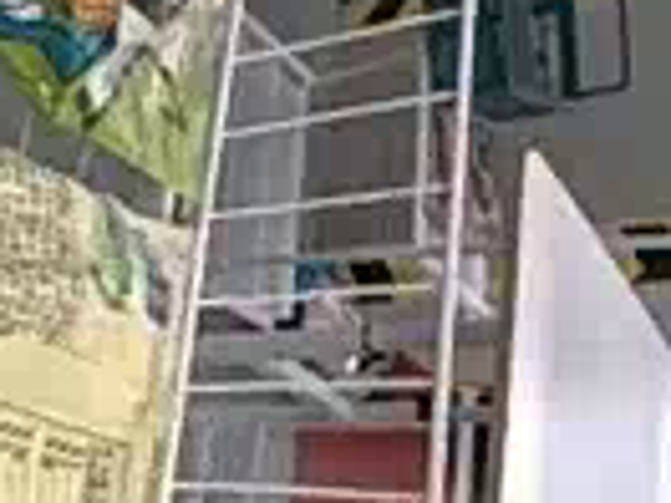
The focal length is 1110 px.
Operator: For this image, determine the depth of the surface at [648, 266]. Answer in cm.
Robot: Somewhere near 189.3 cm.
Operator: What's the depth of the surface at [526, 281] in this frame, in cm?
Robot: The surface at [526, 281] sits about 106.3 cm away.
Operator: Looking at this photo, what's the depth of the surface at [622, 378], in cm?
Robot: It's 128.3 cm away.
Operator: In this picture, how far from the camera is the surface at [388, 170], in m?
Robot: Depth: 2.147 m.
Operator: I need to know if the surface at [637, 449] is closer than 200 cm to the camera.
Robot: yep
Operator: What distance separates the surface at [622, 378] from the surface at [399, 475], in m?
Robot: That's roughly 0.401 m.
